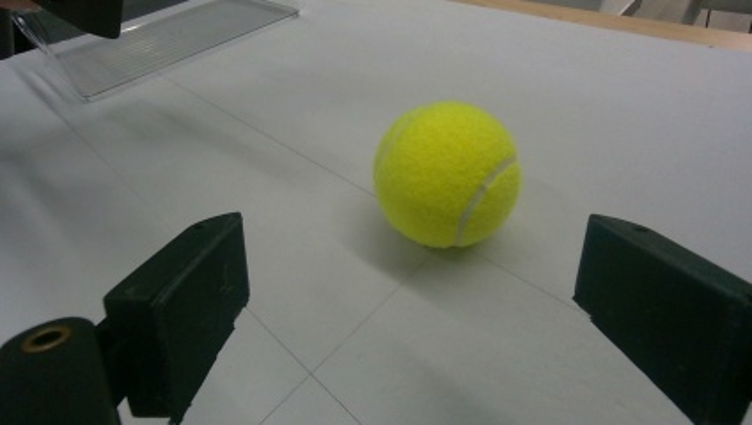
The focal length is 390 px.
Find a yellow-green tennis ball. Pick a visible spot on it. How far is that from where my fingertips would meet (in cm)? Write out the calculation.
Where the fingertips would meet: at (405, 234), depth: about 11.2 cm
Yellow-green tennis ball: at (447, 174), depth: about 15.0 cm
Forward = object depth - fingertip depth = 15.0 - 11.2 = 3.8 cm
Right of the fingertips: about 1.9 cm
Down from the fingertips: about -2.1 cm
Straight-line distance = sqrt(forward^2 + right^2 + down^2) = sqrt(3.8^2 + 1.9^2 + (-2.1)^2) = 4.7 cm
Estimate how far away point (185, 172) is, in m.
0.259
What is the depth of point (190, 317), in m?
0.068
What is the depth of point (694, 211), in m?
0.195
